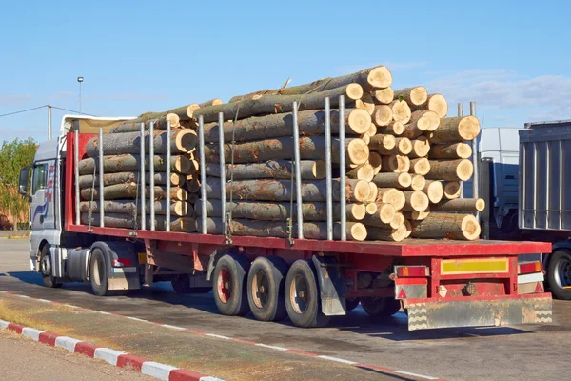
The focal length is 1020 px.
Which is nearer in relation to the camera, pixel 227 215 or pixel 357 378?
pixel 357 378

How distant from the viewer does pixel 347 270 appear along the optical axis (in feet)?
44.8

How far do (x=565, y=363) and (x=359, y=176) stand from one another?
3797 millimetres

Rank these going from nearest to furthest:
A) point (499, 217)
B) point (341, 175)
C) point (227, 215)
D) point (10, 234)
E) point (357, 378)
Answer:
point (357, 378), point (341, 175), point (227, 215), point (499, 217), point (10, 234)

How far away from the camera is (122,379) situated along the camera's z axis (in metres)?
9.72

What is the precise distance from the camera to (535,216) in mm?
18516

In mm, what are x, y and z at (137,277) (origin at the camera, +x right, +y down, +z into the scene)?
(-2805, 1651, 19344)

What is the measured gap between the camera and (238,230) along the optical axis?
614 inches

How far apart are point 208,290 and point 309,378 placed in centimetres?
1191

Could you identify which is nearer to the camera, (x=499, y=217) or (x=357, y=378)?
(x=357, y=378)

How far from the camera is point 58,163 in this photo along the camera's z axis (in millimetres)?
21266

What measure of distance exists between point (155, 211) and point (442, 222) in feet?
20.2

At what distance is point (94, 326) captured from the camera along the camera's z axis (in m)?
13.3

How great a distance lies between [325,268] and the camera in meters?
13.6

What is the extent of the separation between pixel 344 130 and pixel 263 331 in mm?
2931

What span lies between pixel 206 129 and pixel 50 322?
14.2ft

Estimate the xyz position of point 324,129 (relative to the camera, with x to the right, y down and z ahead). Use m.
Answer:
(0.52, -0.80, 13.37)

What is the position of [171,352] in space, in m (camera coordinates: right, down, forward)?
(-1.21, 1.72, 10.82)

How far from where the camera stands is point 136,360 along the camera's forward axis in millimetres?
10297

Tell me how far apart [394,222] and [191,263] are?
559cm

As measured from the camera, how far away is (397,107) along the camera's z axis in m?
13.7

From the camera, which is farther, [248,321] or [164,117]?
[164,117]

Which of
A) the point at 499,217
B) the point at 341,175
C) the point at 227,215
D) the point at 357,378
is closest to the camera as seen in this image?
the point at 357,378
